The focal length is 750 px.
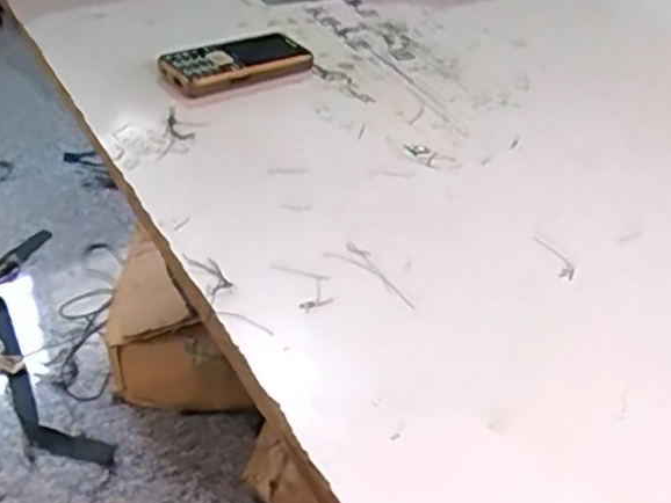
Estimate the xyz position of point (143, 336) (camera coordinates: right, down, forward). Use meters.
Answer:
(-0.318, 0.141, 1.233)

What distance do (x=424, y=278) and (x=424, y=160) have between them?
14.3 cm

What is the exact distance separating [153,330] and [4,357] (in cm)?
35.7

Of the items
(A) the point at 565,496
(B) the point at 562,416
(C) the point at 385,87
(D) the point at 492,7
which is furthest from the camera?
(D) the point at 492,7

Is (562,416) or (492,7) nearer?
(562,416)

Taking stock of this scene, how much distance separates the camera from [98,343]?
1424 millimetres

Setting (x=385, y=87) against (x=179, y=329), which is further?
(x=179, y=329)

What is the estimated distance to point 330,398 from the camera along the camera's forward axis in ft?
1.221

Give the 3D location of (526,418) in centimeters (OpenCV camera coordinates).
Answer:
(9.6, 8.4, 37.6)

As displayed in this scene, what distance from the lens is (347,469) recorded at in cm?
34.1

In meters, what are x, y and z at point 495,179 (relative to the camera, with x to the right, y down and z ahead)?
(0.118, -0.054, 0.560)

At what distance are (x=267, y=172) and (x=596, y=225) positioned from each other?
23.1 centimetres

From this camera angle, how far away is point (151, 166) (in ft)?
1.731

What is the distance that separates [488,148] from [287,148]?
15.8cm

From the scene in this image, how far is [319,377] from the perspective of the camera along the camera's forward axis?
0.384 m

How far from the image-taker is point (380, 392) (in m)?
0.378

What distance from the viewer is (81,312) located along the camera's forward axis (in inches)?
59.25

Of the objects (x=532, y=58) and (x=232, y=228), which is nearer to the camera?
(x=232, y=228)

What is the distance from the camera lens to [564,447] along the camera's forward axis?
1.196ft

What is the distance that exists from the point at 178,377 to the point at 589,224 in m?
0.904

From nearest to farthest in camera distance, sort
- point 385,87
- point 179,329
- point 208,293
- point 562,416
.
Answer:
point 562,416
point 208,293
point 385,87
point 179,329

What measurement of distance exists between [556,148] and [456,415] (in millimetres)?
305

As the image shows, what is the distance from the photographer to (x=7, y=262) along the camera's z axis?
1.598 meters
